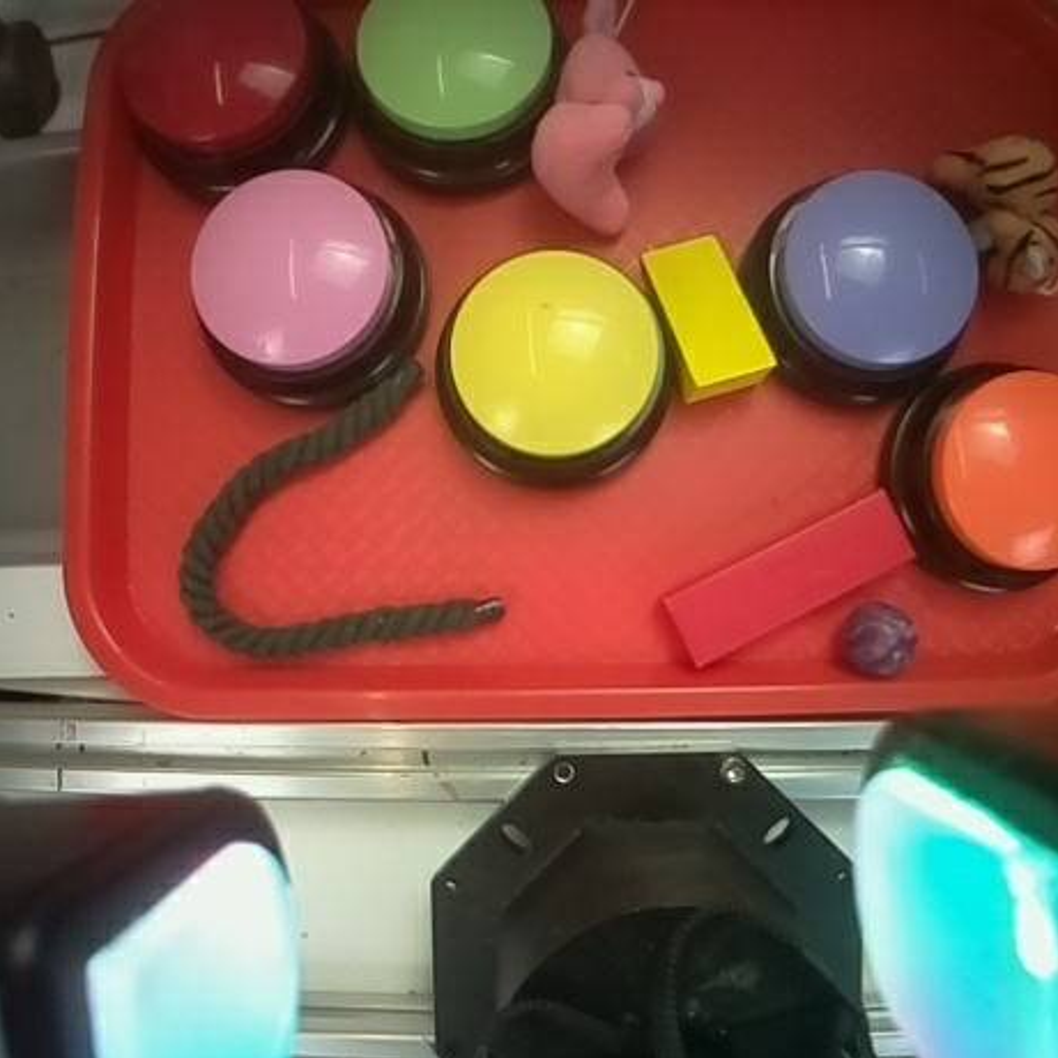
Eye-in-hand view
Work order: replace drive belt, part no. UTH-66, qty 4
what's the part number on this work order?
The part number is UTH-66.

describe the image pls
A red tray holding colourful round push buttons, blocks, small plush toys, a rope and a ball sits on a metal surface, with gripper fingers in the foreground.

How long is the yellow block at 707,316 in millimeters? Leave out the unit.
59

Give me the width of the yellow block at 707,316, please. [millimeters] Leave out the unit.
31

Distance of the yellow block at 707,316 from the lens in millimeters? Leave out the unit.
276

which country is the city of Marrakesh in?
Morocco

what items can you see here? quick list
I can see six round buttons, two blocks, a dark rope, a purple marbled ball, a pink plush toy, a striped plush toy, a red tray and parts of a gripper.

